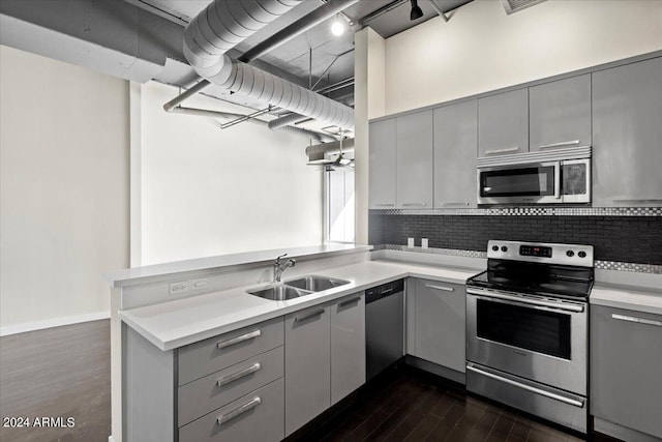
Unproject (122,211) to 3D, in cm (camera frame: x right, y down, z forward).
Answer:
(-301, -13, 455)

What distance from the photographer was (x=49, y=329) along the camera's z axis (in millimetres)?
3924

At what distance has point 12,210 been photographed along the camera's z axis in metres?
3.79

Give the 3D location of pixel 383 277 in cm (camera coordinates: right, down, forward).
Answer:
(43, 47, 259)

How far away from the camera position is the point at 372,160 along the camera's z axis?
3.52 meters

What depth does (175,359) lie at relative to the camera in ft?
4.40

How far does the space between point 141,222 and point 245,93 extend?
8.87ft

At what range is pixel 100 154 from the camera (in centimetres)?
436

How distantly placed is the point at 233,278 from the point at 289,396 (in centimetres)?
85

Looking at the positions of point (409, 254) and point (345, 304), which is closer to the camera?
point (345, 304)

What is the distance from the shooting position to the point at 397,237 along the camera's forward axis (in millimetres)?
3701

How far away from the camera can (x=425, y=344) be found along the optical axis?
9.04 ft

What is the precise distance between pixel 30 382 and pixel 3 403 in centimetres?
31

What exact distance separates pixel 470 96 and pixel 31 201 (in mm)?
5128

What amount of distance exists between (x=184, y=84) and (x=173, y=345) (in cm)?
351

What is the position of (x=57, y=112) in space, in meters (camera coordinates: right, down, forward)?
(-3.52, -1.40, 4.05)

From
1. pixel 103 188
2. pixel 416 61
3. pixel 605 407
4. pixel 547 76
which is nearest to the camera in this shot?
pixel 605 407

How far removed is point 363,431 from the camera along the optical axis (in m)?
2.08

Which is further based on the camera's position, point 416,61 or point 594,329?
point 416,61

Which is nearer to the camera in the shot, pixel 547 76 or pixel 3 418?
pixel 3 418

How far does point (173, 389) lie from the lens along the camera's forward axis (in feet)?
4.39

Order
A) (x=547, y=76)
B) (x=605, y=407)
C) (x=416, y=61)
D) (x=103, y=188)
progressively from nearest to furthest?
(x=605, y=407) < (x=547, y=76) < (x=416, y=61) < (x=103, y=188)

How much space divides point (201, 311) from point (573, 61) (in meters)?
3.35
